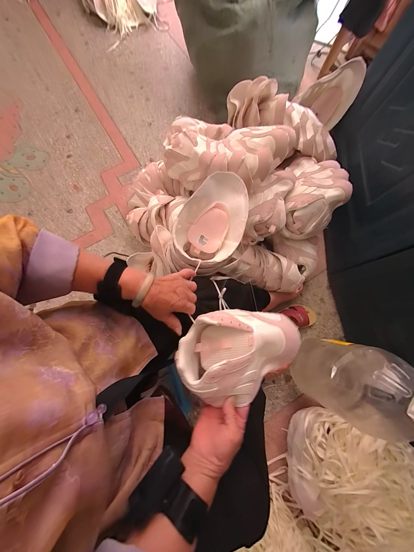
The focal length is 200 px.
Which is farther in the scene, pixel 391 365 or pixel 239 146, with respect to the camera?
pixel 239 146

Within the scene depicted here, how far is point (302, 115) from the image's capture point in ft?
2.119

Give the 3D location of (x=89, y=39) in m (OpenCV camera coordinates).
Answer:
(-0.615, -1.233, 1.026)

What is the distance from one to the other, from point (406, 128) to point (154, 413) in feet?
2.896

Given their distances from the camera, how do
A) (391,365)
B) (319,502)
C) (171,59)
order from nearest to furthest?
(391,365), (319,502), (171,59)

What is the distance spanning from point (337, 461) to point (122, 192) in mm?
1144

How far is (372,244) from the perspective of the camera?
1.961 feet

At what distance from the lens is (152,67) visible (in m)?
1.027

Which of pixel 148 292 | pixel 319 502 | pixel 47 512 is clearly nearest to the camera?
pixel 47 512

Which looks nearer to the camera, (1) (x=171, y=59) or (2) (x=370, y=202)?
(2) (x=370, y=202)

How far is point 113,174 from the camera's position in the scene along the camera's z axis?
35.13 inches

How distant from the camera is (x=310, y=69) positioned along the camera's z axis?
111.8 centimetres

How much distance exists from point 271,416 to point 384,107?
1.034 metres

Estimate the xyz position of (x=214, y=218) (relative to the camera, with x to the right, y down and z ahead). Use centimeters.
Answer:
(2.0, -14.2, 49.2)

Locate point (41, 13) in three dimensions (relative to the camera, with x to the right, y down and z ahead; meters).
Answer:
(-0.909, -1.435, 1.077)

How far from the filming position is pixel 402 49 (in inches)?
20.46

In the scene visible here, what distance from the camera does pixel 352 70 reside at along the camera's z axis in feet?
2.093

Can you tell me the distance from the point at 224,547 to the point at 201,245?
1.855ft

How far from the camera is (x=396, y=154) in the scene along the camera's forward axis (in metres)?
0.525

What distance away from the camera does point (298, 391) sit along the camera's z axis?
719 mm

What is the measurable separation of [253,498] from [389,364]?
1.309ft

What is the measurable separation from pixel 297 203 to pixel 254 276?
0.841ft

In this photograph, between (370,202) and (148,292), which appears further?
(370,202)
